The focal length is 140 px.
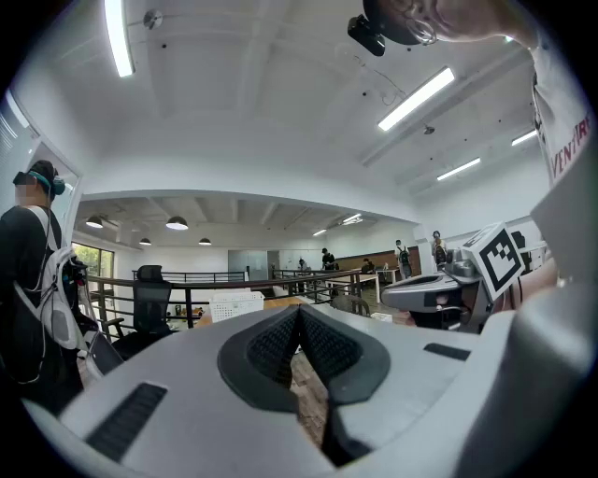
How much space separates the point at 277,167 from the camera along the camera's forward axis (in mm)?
2166

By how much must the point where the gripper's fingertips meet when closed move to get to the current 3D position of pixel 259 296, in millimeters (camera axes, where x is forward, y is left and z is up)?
(913, 299, -408)

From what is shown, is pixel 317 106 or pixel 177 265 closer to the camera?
pixel 317 106

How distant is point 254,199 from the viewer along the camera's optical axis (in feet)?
6.60

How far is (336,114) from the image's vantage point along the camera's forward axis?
2082 mm

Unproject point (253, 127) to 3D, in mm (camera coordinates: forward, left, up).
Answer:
(2148, 794, 2012)

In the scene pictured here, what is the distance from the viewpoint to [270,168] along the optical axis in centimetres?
210.2

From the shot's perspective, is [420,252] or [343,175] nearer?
[343,175]

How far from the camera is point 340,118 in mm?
2150

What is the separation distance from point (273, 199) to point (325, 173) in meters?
1.24

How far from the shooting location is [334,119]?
86.75 inches

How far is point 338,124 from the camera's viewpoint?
7.528 ft

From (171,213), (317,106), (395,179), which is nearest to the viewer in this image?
(317,106)

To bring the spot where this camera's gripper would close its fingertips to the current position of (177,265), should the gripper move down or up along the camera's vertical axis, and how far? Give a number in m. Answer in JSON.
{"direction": "down", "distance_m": 1.344}

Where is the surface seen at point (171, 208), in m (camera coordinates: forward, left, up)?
(4.598, 5.135, 1.156)

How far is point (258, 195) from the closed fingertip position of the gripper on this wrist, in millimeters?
2006

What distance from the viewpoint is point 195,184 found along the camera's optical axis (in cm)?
157.5

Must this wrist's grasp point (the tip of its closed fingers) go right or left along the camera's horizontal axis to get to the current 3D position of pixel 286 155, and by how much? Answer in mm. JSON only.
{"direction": "left", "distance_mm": 197}

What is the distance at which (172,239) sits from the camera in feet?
18.11

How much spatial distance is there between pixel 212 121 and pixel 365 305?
3919mm

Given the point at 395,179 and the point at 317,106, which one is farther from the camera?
the point at 395,179

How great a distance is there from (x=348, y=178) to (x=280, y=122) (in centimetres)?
178.6

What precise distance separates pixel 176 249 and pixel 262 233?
4.46 meters

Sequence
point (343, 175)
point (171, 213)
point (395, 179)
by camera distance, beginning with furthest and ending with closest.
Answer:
point (171, 213) > point (395, 179) > point (343, 175)

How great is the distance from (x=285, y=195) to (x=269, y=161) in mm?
687

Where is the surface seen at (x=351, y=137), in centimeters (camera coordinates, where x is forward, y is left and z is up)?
(257.0, -118.2, 214.8)

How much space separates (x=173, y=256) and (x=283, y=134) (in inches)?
282.57
